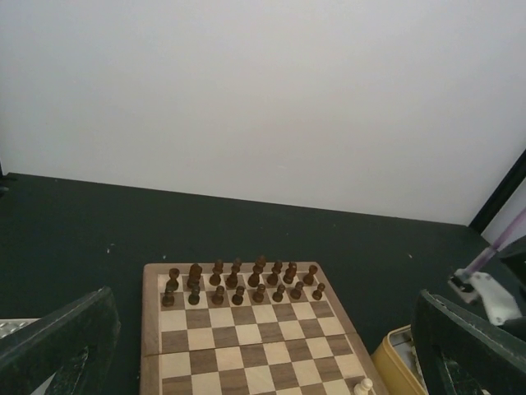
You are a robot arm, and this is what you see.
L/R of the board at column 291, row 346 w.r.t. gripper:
right
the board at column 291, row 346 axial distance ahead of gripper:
22 centimetres
